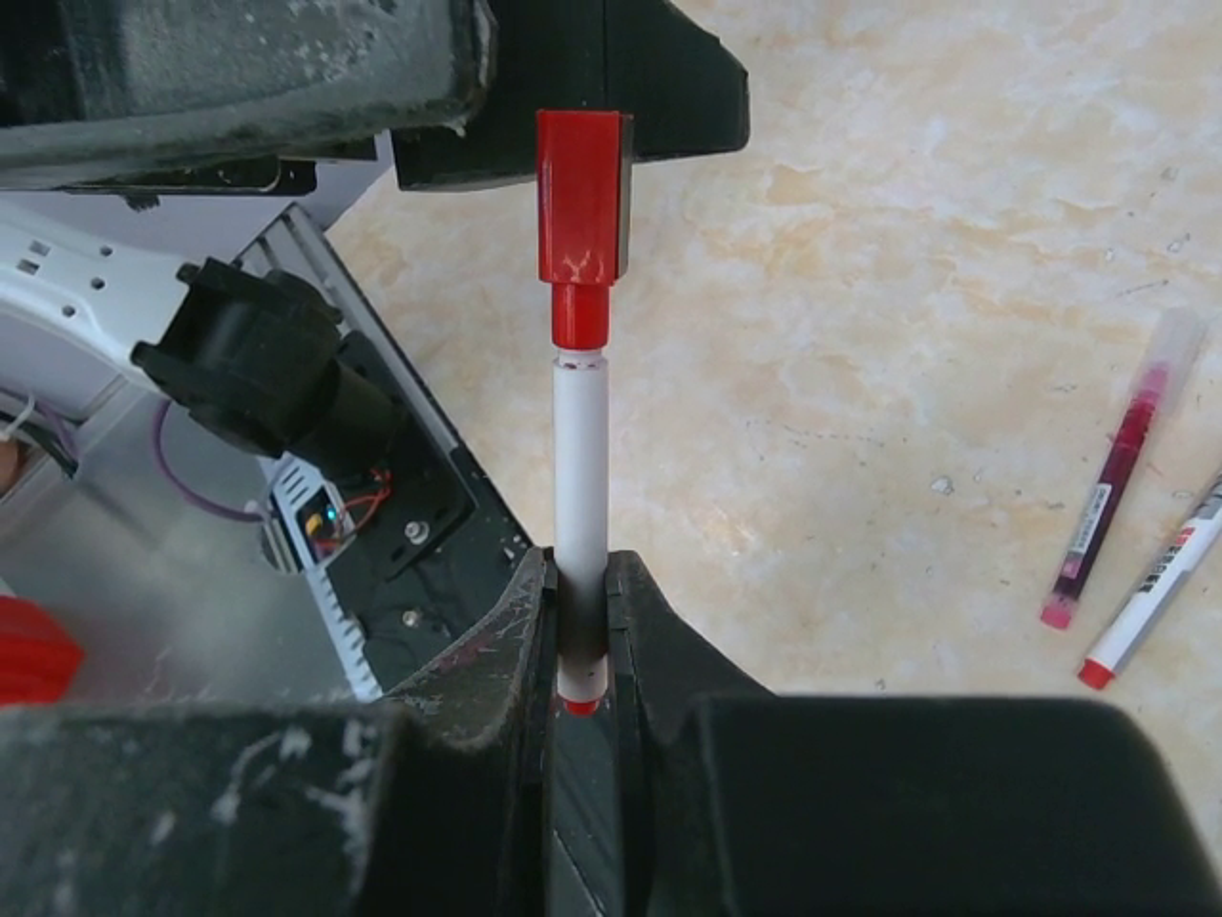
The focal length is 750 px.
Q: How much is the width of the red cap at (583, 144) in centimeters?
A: 1.2 cm
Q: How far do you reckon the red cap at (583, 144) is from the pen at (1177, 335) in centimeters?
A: 30.9 cm
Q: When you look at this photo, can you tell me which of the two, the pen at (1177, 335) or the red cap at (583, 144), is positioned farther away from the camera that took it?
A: the pen
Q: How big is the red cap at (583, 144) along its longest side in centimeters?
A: 3.2 cm
